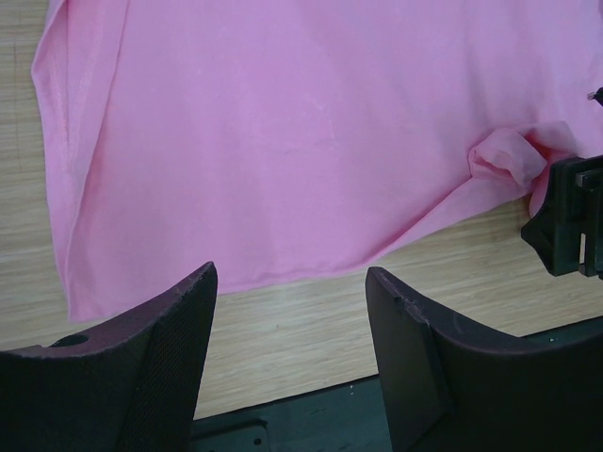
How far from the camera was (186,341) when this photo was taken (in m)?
0.106

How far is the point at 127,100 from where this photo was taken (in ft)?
1.003

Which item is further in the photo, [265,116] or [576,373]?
[265,116]

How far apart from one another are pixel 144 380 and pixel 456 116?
378 mm

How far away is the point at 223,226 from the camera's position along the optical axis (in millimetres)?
323

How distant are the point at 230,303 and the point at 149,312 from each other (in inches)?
9.27

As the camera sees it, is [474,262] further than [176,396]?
Yes

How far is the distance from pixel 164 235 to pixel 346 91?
0.210 meters

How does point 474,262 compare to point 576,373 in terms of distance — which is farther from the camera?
point 474,262

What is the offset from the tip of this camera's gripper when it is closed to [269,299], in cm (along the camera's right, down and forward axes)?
(-2.6, 4.6, 18.3)

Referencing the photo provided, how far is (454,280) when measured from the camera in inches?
14.66

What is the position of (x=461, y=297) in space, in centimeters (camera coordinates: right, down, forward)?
(16.1, 7.0, 37.4)

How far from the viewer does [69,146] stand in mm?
297

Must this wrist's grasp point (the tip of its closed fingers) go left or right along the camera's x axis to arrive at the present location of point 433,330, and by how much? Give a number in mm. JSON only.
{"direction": "right", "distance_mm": 33}

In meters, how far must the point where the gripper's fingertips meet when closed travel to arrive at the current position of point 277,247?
0.185

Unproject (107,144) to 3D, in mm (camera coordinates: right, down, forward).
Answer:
(-161, -69, 303)

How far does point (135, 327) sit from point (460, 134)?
0.369 m

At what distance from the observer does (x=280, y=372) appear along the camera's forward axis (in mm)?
335

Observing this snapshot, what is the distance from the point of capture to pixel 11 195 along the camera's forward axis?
0.945 ft

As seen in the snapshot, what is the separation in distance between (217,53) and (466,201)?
10.79 inches

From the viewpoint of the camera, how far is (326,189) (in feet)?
1.124

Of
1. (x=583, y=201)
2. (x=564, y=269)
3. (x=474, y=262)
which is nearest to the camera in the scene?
(x=583, y=201)

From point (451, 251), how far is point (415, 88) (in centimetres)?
16.6

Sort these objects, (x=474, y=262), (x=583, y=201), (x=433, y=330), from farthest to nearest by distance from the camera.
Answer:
(x=474, y=262) > (x=583, y=201) > (x=433, y=330)

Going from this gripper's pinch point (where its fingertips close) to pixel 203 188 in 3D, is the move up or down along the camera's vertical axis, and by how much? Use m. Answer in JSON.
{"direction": "up", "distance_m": 0.052}

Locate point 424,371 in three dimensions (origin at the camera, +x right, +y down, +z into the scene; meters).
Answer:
(0.028, 0.033, 0.084)

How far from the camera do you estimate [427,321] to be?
0.088 metres
